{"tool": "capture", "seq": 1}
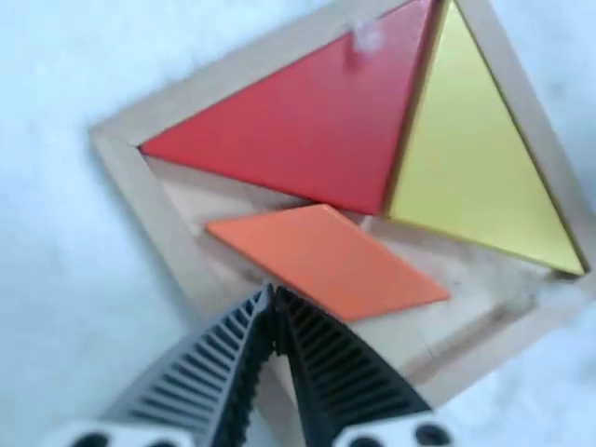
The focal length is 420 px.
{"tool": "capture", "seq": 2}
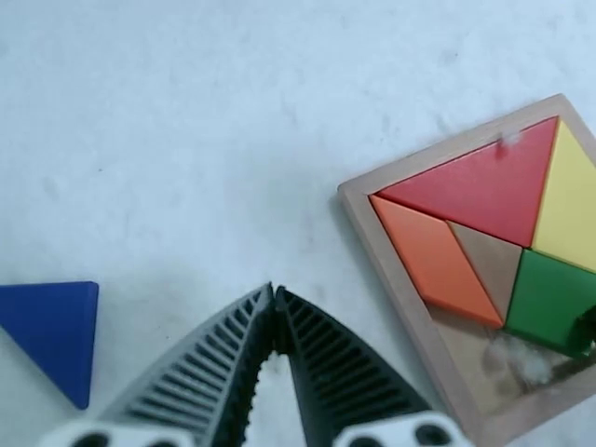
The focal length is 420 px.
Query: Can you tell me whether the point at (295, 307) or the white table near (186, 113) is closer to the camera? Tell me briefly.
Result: The closer one is the point at (295, 307).
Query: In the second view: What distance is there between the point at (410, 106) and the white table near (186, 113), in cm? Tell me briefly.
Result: Around 10.3 centimeters, point to point.
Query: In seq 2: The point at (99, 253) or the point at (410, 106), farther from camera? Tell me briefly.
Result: That would be the point at (410, 106).
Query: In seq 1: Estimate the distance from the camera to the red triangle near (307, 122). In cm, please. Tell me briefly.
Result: About 11.9 centimeters.
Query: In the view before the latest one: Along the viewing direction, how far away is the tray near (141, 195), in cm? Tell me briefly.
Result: Close to 11.3 centimeters.
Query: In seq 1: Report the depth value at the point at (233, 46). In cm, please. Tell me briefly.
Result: That's 12.1 centimeters.
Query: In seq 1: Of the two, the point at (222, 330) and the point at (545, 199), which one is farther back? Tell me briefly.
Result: The point at (545, 199) is more distant.
